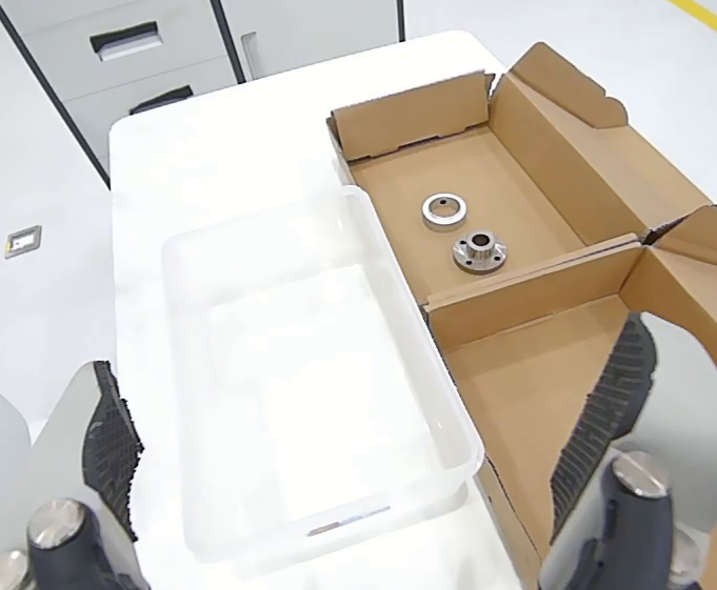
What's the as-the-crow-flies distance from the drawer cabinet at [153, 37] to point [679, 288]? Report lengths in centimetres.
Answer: roughly 104.5 centimetres
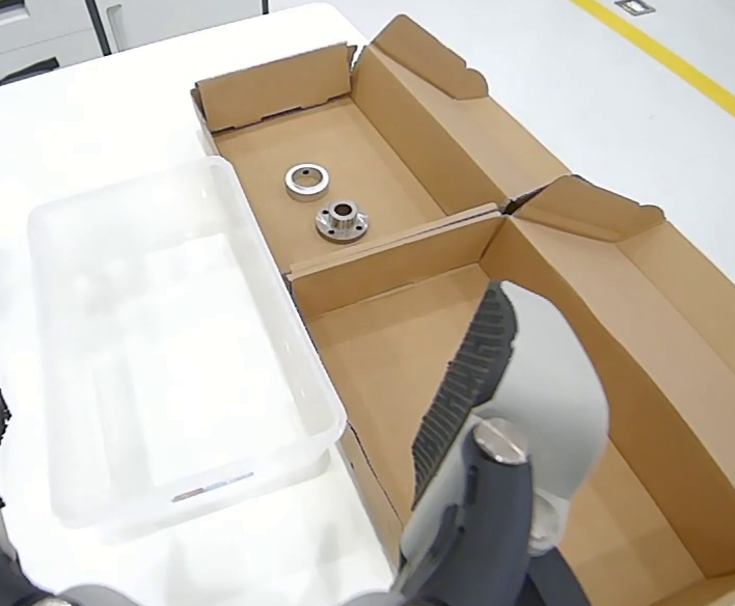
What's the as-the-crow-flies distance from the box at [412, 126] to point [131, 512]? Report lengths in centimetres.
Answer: roughly 50.0 centimetres
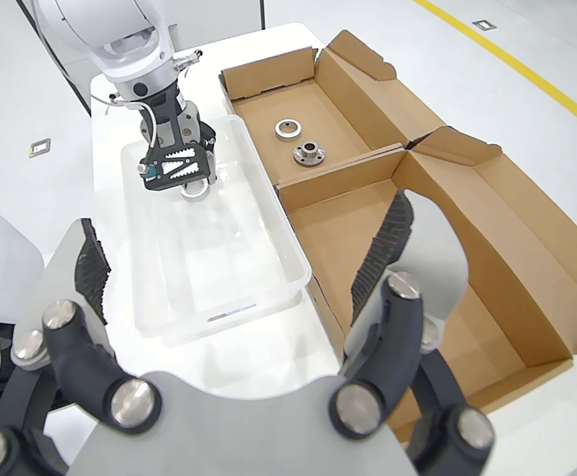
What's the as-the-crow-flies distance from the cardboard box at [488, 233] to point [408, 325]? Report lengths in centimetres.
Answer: roughly 40.2 centimetres
